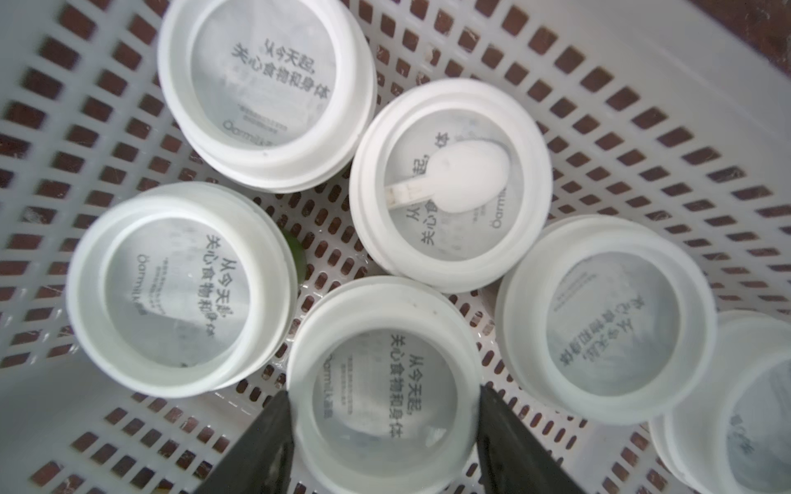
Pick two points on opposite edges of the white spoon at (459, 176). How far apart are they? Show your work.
Physical size ≈ 4.4 cm
Edge pixels: (386, 200), (509, 161)
Apparent size = √((509 - 386)² + (200 - 161)²) = 129 px
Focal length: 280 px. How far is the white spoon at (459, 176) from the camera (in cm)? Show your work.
Depth = focal length × physical size / apparent size = 280 × 4.4 / 129 = 9.6 cm
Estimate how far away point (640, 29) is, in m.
0.076
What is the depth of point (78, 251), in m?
0.092
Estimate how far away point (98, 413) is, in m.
0.140
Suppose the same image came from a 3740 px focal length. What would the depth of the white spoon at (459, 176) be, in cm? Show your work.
Depth = focal length × physical size / apparent size = 3740 × 4.4 / 129 = 127.6 cm
